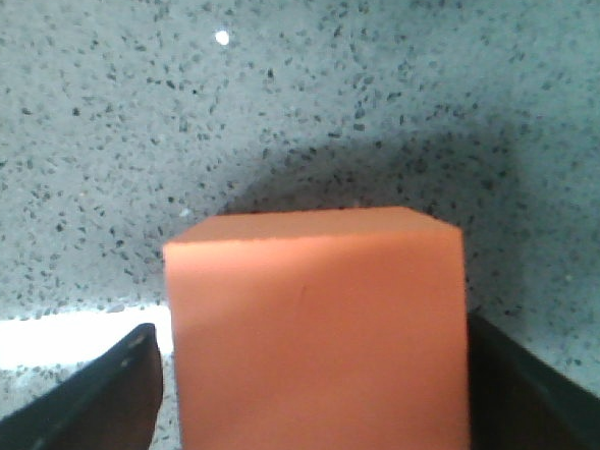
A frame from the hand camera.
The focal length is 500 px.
| 3D distance between the point at (121, 285) and the point at (65, 250) | 2.0cm |
| the point at (121, 285) depth from viewpoint | 16.0cm |
| the point at (469, 289) distance to camera | 16.3cm |
| the point at (298, 407) z distance from camera | 10.2cm |
